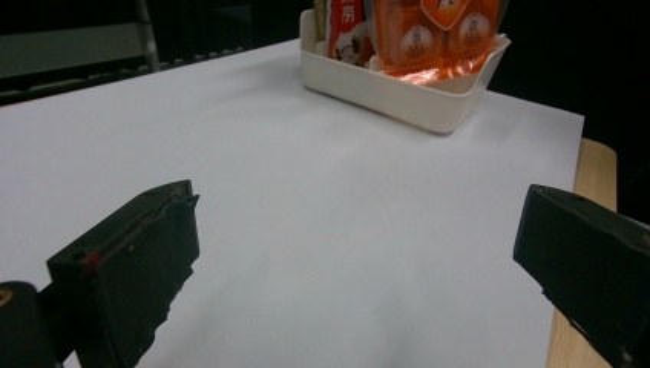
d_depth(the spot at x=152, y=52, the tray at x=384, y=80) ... 1269 millimeters.
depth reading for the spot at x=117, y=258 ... 60 millimeters.
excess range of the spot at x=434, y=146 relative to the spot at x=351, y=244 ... 126 millimeters.
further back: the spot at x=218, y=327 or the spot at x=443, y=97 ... The spot at x=443, y=97.
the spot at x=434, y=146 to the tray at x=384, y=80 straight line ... 93 millimeters.
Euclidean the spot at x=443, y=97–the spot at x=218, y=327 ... 300 millimeters.
